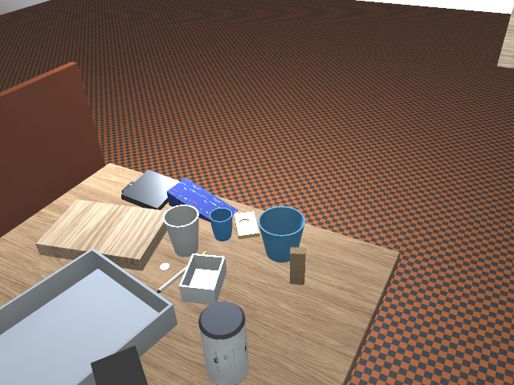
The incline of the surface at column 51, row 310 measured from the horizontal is 0°.
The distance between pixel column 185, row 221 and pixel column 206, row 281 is 139 millimetres.
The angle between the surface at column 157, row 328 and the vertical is 0°.
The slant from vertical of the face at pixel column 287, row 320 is 90°.
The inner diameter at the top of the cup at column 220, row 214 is 43 millimetres.
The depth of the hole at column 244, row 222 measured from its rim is 4 millimetres.
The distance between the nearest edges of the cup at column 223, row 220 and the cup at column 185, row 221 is 28 millimetres.
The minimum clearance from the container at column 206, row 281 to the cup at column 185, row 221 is 32 millimetres.
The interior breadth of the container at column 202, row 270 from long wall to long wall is 56 millimetres.
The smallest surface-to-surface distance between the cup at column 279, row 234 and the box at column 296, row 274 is 28 millimetres.
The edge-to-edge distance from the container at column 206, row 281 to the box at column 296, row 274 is 123 millimetres.
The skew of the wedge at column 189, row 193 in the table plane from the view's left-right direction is 33°.
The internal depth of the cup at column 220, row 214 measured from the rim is 52 millimetres.
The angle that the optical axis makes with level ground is 36°.
